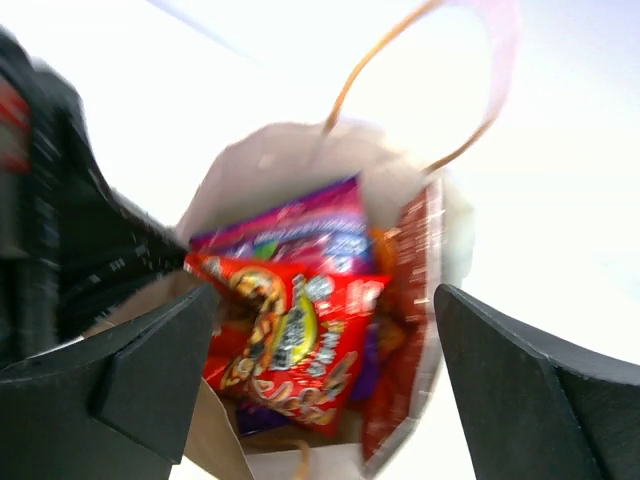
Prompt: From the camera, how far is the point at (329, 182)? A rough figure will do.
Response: Close to 11 inches.

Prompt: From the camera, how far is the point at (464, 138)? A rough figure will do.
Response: Close to 18 inches.

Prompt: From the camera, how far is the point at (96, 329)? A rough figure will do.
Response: Close to 7 inches.

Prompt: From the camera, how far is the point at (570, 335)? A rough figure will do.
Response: Close to 19 inches.

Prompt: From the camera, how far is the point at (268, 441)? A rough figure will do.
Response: Close to 9 inches.

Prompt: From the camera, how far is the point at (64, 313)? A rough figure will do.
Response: Close to 6 inches.

